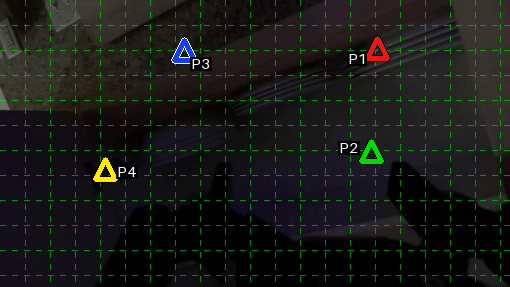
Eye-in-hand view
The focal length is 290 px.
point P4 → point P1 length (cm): 53.2
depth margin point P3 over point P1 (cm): 33.8
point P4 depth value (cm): 57.4
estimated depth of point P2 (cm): 67.1
